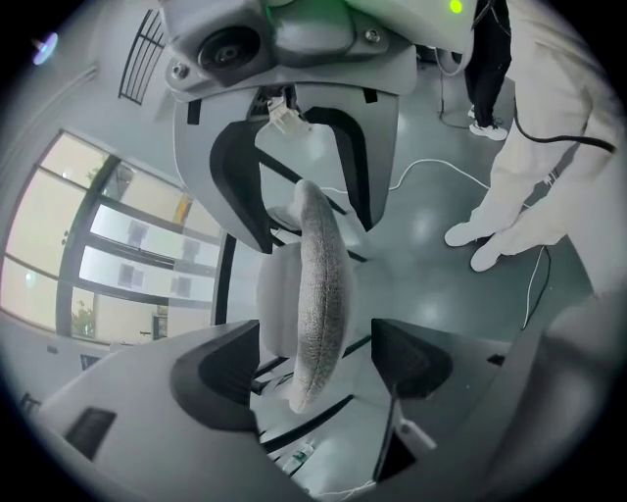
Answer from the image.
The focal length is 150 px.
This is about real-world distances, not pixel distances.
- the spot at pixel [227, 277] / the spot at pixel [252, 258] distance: 138.6 centimeters
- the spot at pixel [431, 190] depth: 74.2 centimeters
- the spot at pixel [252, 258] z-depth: 159.4 centimeters
